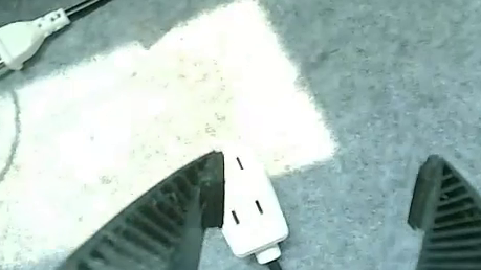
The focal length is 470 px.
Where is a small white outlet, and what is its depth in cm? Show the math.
Position in the image: (253, 207)
Edge pixels: (254, 253), (258, 162)
Apparent size = sqrt((258 - 254)**2 + (253 - 162)**2) = 91 px
True size ~ 4.3 cm
Depth = focal length * true size / apparent size = 470 * 4.3 / 91 = 22.2 cm
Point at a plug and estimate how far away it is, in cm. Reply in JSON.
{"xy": [9, 44], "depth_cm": 24.4}
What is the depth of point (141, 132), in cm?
24.7
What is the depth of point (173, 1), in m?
0.258
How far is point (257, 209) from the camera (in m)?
0.225
